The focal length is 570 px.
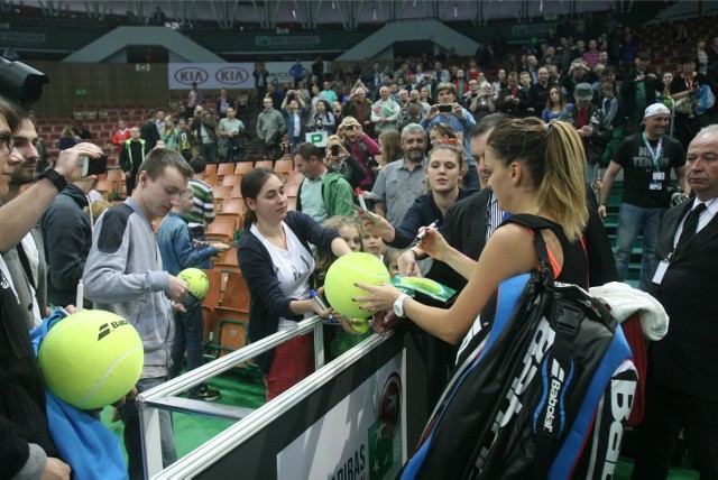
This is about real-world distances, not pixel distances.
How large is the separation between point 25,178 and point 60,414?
1.20m

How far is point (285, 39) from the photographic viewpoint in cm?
2381

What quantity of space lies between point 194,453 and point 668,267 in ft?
6.96

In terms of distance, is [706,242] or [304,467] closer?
[304,467]

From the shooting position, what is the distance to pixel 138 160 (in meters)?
10.7

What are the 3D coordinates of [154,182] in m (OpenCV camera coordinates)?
(-0.85, -0.24, 2.35)

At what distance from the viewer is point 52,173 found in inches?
62.1

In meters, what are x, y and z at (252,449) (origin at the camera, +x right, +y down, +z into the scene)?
(-0.25, 0.49, 1.33)

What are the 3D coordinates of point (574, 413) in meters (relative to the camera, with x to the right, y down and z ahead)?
(0.49, 0.39, 1.29)

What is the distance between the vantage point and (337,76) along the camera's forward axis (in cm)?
1767

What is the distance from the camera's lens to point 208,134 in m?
12.5

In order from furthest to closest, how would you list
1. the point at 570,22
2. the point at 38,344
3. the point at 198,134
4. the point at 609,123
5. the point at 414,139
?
1. the point at 570,22
2. the point at 198,134
3. the point at 609,123
4. the point at 414,139
5. the point at 38,344

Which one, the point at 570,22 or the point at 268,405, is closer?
the point at 268,405

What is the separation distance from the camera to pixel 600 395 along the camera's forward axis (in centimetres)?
129

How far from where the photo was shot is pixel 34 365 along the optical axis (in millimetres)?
1171

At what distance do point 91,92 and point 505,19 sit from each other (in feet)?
55.5

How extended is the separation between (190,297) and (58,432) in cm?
145

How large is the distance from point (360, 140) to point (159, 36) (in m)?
19.8

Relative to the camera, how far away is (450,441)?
134cm

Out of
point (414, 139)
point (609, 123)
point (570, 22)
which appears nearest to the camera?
point (414, 139)

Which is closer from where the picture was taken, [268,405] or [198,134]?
[268,405]

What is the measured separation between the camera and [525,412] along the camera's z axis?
4.26 feet

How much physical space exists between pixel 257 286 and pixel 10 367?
1220 mm
